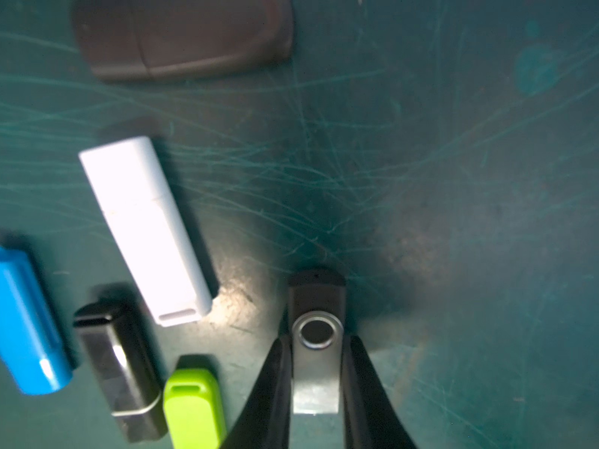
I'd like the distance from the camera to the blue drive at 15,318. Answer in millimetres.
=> 88 millimetres
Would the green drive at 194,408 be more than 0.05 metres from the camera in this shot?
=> yes
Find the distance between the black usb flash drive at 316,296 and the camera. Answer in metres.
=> 0.083 metres
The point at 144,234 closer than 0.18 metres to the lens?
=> yes
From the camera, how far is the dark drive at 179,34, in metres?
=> 0.064 metres
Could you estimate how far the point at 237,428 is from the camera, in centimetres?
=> 5.9 centimetres
